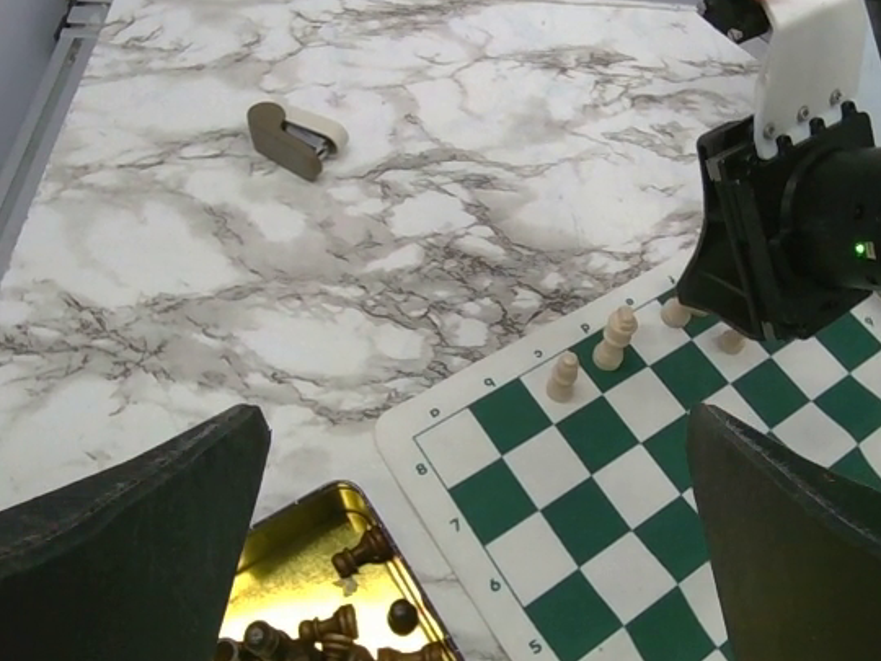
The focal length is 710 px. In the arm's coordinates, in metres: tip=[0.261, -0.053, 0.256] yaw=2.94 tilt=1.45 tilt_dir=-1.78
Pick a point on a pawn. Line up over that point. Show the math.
Pawn: at (371, 550)
Going straight down, the gripper lands at: (450, 631)
Offset right in the picture ≈ -0.042 m
Offset up in the picture ≈ 0.035 m
Picture right, in the arm's axes = (cos(yaw), sin(yaw)) = (cos(2.94), sin(2.94)) = (-0.980, 0.200)
Picture up, in the arm's axes = (-sin(yaw), cos(yaw)) = (-0.200, -0.980)
Move = offset right · picture right + offset up · picture up = -0.042 · (-0.980, 0.200) + 0.035 · (-0.200, -0.980) = (0.034, -0.043) m
New position = tip + move = (0.261, -0.053) + (0.034, -0.043) = (0.295, -0.096) m
Distance to move = √(0.034² + (-0.043)²) = 0.055 m
Lined up already (within 0.02 m)? 0.055 ≥ 0.02, so no
